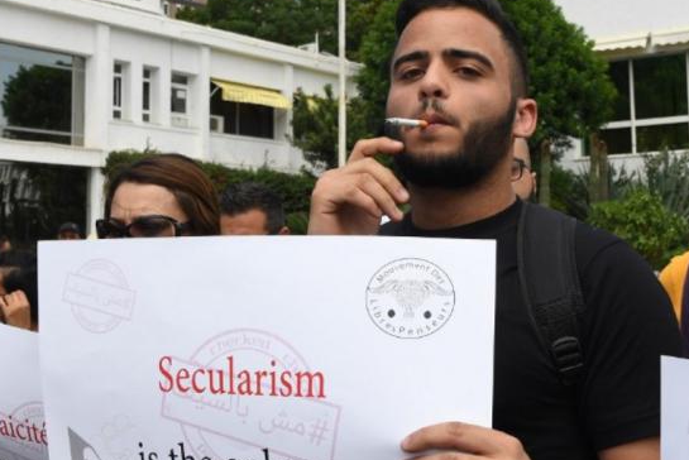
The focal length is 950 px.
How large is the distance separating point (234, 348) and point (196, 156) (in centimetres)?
2368

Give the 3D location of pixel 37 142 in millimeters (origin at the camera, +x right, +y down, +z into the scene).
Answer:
(-6903, -1973, 20969)

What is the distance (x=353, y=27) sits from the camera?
30.6 metres

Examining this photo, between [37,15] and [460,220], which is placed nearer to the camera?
[460,220]

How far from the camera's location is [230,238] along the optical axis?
1.52 meters

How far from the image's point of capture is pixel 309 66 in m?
27.9

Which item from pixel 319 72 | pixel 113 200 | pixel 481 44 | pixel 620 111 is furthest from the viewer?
pixel 319 72

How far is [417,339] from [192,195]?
1307 mm

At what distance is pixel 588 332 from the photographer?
5.33 ft

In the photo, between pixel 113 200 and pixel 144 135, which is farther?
pixel 144 135

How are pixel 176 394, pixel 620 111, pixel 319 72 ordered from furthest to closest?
pixel 319 72
pixel 620 111
pixel 176 394

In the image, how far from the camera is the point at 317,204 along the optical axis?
1.81 meters

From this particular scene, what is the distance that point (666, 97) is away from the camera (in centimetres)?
2136

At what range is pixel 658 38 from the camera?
813 inches

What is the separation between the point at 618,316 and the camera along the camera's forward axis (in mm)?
1620

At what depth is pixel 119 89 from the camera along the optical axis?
23.4m

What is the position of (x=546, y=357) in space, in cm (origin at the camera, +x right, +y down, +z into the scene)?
(34, 21, 162)

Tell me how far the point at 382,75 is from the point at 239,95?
572 cm

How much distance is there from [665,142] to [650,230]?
22.0 feet

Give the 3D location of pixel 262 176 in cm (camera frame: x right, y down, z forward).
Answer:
(-214, -140, 2457)

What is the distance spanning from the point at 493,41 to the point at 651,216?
13.8 meters

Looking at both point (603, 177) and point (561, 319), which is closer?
point (561, 319)

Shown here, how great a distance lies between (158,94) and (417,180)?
22860mm
